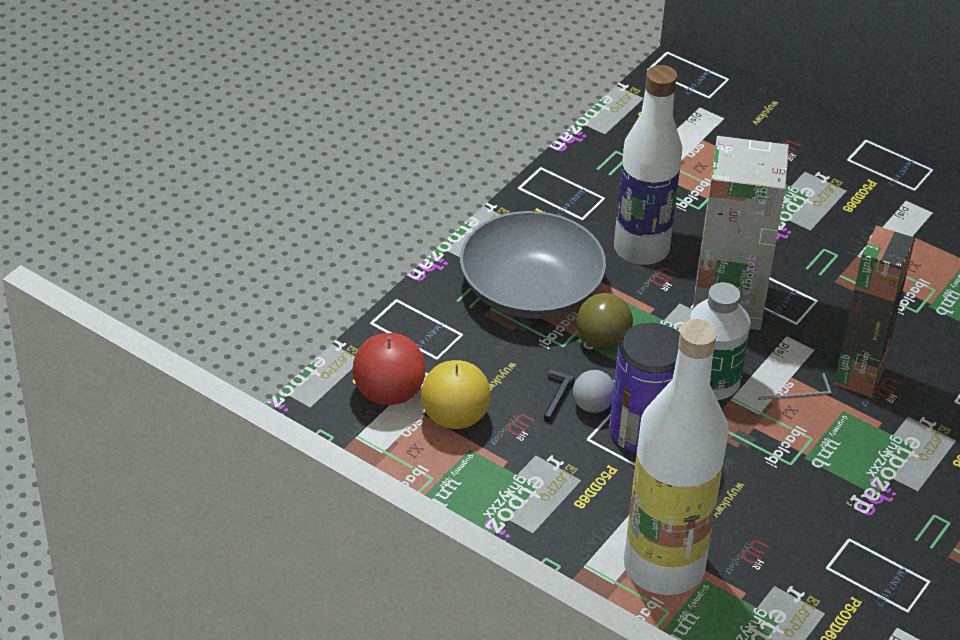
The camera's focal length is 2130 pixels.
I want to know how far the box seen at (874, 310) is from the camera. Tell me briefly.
That's 2.06 metres.
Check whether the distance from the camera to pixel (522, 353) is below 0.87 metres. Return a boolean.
False
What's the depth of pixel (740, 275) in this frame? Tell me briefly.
About 2.15 metres.
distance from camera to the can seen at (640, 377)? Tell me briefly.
About 1.99 metres from the camera.
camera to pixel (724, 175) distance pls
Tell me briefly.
I'd estimate 2.07 metres.
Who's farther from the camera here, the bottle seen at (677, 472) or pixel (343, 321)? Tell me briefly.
Farther: pixel (343, 321)
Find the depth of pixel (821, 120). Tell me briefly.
Approximately 2.45 metres.
